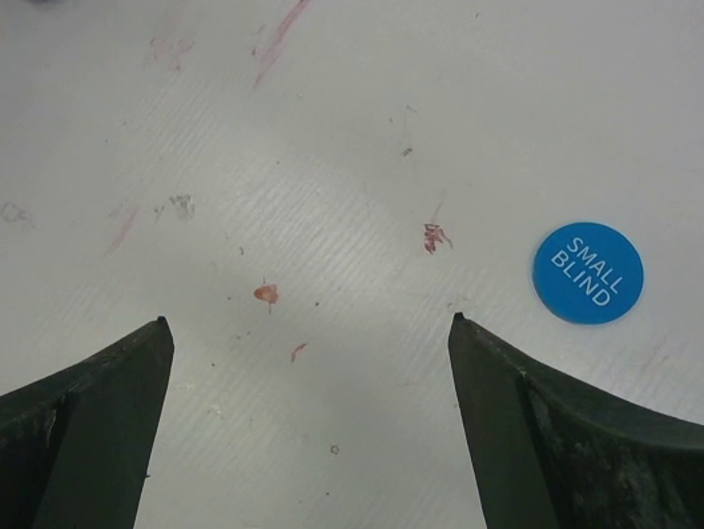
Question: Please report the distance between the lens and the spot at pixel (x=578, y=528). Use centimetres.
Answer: 7.6cm

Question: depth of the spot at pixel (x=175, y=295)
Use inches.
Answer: 11.1in

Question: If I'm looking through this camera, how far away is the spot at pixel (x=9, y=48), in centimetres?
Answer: 33.2cm

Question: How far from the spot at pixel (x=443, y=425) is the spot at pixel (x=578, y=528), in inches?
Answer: 7.1in

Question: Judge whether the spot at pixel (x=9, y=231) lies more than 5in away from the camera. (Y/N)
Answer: Y

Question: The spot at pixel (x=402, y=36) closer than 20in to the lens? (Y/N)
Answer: Y

